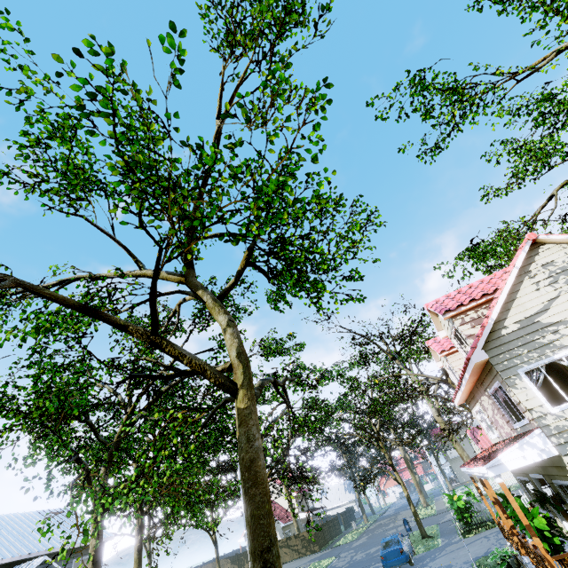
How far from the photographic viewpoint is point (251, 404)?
543 cm

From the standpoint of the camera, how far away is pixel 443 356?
15359 mm

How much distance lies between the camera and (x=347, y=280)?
29.1 ft

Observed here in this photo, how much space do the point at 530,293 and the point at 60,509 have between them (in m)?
37.6

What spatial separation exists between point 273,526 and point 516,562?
41.4ft

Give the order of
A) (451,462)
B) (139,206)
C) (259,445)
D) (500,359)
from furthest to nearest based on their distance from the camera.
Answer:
(451,462) > (500,359) > (259,445) > (139,206)

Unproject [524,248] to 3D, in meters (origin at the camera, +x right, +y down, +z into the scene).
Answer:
(9.23, -1.38, 10.91)

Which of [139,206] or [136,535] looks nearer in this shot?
[139,206]

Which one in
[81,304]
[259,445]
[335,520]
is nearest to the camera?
[259,445]

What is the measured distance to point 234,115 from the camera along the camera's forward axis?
14.9ft

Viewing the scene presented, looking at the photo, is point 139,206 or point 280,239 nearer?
point 139,206

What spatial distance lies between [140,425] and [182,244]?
7928mm

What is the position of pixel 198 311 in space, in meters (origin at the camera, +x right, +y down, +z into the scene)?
(-4.10, 1.34, 13.61)

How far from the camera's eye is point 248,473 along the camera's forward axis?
457 centimetres

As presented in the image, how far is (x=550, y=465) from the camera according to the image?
355 inches

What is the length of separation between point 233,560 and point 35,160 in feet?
162

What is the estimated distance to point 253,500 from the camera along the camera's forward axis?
434 centimetres

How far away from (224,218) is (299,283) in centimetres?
390

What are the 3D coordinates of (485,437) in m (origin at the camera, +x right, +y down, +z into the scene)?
(28.60, 21.91, 40.41)

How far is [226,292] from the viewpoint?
7.41m

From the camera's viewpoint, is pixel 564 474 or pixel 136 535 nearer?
pixel 564 474

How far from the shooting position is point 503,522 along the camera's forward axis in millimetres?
11562

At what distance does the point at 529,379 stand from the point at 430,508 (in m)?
40.1
